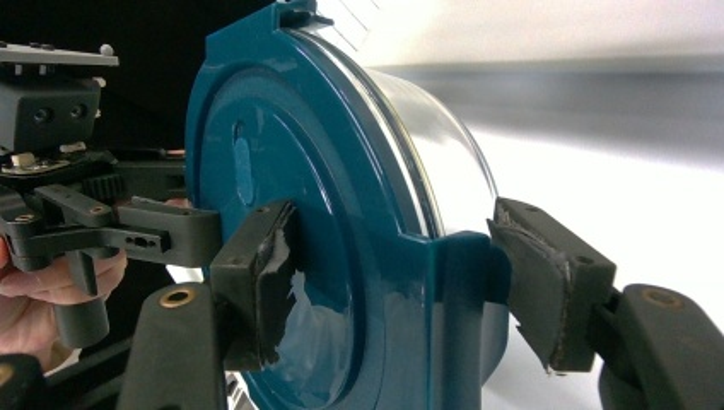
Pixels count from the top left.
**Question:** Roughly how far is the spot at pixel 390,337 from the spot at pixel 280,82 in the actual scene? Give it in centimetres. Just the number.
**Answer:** 6.6

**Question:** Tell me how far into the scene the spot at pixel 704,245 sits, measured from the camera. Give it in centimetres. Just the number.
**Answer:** 15.3

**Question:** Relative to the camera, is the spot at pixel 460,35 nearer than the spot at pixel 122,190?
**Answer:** Nope.

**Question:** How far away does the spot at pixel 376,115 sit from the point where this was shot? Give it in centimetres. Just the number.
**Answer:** 7.7

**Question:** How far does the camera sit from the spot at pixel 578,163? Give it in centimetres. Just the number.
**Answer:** 19.9

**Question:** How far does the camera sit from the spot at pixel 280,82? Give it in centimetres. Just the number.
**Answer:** 9.3

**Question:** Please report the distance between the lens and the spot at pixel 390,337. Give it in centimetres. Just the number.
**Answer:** 7.8

